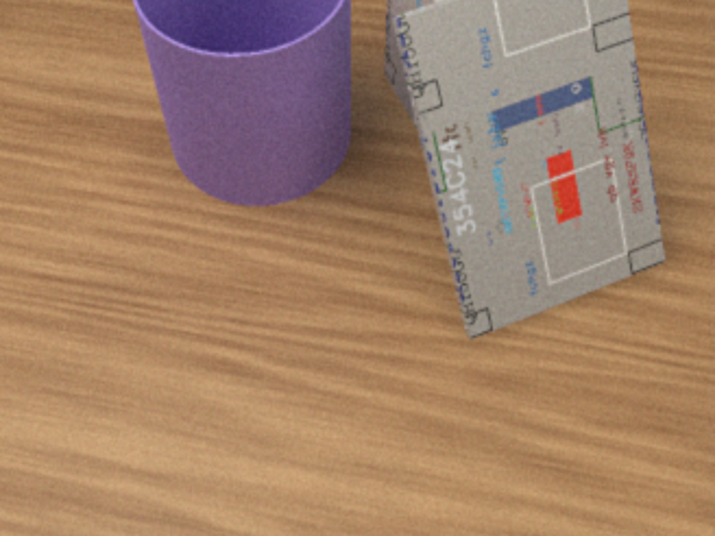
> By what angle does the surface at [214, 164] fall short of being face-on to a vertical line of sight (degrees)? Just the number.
89
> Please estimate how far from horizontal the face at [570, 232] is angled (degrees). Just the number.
54
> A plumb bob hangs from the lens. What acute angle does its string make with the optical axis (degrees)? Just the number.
31
